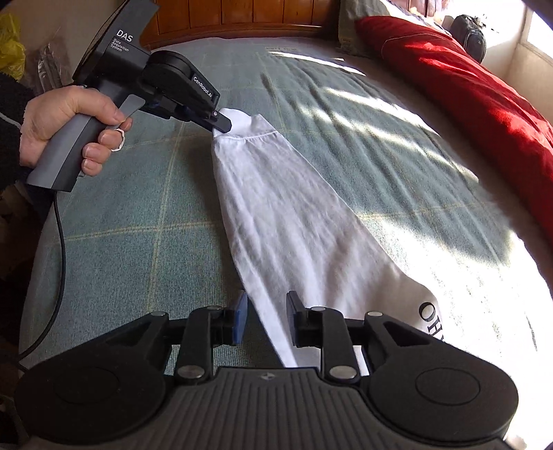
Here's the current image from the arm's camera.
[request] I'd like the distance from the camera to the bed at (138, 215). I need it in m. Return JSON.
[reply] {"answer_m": 0.243}
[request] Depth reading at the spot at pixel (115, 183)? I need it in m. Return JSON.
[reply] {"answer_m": 0.269}
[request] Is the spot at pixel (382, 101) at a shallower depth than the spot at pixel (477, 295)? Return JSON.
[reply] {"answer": false}
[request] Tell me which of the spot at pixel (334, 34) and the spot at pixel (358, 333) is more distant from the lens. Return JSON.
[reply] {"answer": "spot at pixel (334, 34)"}
